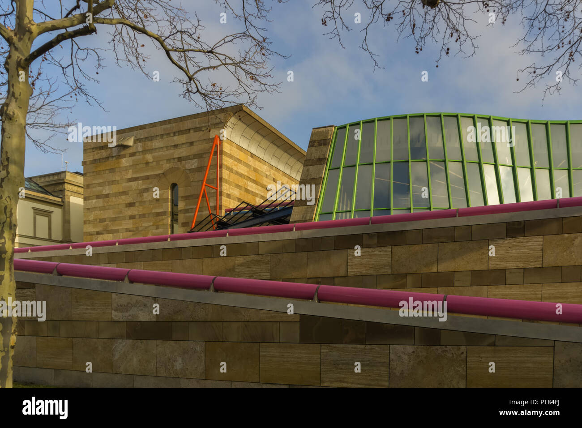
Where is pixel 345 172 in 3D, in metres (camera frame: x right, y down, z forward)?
(2.48, -1.91, 18.50)

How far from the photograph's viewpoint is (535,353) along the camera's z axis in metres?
4.81

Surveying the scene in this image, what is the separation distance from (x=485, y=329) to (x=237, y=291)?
3.54 meters

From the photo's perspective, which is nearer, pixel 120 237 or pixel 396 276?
pixel 396 276

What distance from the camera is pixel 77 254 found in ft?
49.5

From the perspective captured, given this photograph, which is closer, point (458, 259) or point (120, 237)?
point (458, 259)

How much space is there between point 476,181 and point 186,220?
16.4 meters

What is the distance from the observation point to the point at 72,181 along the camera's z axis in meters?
42.7

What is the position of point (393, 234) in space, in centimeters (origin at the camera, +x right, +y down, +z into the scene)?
(260, 53, 1033)

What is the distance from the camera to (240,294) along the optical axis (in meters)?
6.45

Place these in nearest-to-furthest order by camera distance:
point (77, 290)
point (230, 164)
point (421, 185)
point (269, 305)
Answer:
point (269, 305)
point (77, 290)
point (421, 185)
point (230, 164)

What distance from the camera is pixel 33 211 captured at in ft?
125

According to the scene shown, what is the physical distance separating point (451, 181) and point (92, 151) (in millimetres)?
24308

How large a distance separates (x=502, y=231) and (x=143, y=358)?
26.4 feet

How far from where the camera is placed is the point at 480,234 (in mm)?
9523

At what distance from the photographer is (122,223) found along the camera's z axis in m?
27.2

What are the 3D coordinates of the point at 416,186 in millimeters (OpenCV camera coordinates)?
(5400, -1165, 17469)

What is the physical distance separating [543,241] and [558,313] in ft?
16.5

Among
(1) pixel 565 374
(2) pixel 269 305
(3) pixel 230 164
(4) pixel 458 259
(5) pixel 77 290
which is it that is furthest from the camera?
(3) pixel 230 164

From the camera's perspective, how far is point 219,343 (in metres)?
6.44

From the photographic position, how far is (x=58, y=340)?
25.4 ft

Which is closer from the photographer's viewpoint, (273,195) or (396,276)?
(396,276)

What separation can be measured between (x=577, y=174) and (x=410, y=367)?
1782 centimetres
